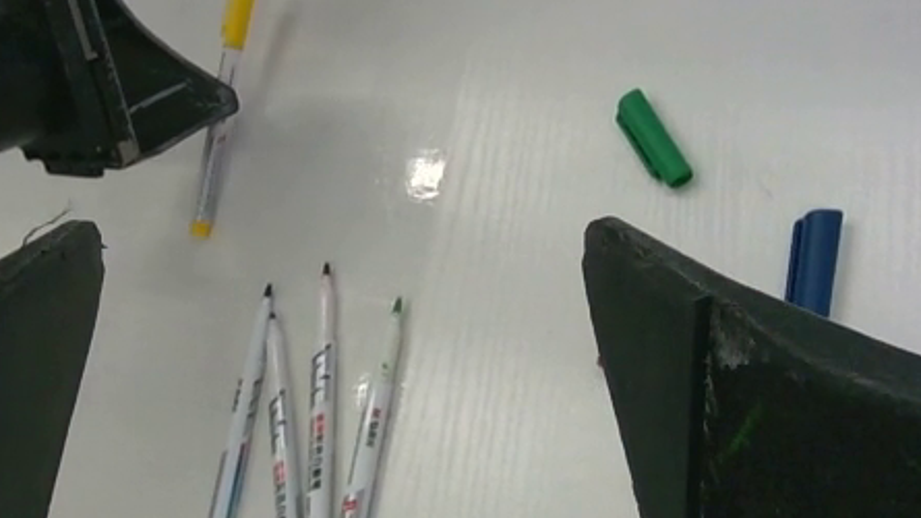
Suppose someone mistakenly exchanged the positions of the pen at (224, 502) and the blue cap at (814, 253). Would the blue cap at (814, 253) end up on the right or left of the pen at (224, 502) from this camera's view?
left

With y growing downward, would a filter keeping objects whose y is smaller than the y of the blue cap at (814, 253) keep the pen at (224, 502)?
no

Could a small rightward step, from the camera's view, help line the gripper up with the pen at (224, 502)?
no

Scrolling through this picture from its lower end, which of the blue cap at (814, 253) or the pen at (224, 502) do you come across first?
the pen

